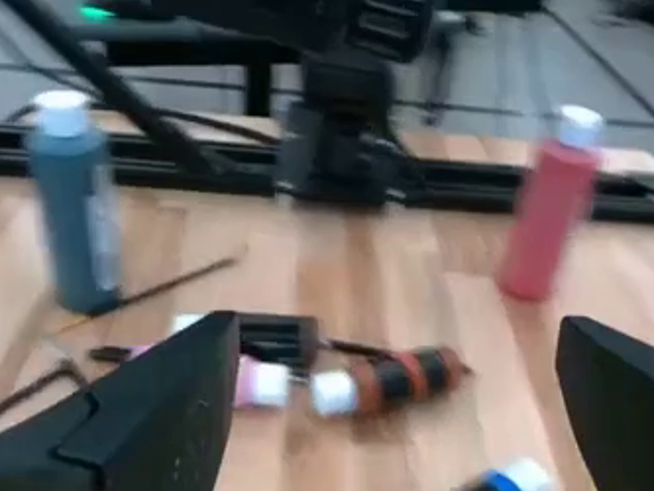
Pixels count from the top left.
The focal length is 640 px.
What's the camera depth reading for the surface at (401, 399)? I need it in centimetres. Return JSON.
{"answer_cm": 42.1}
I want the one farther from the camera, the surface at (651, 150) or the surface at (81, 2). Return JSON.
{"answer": "surface at (651, 150)"}
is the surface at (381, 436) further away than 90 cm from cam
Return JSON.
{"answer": false}
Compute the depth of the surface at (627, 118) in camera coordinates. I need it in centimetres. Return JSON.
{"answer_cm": 313.1}
